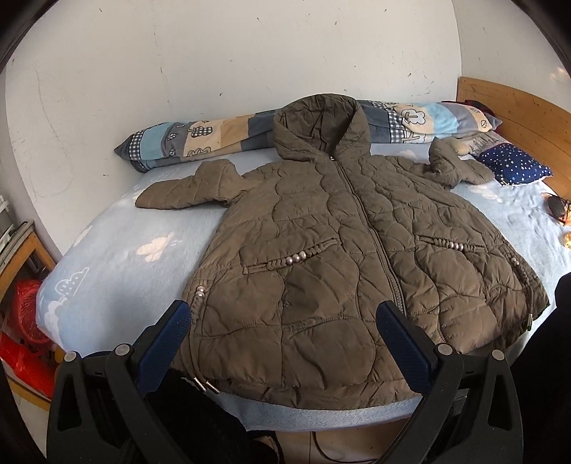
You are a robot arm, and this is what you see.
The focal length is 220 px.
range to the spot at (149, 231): 51.2 centimeters
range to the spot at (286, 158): 66.4 centimeters
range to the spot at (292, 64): 100.2 centimeters
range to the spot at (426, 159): 67.3 centimeters
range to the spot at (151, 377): 6.1 centimeters
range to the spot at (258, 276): 30.9 centimeters
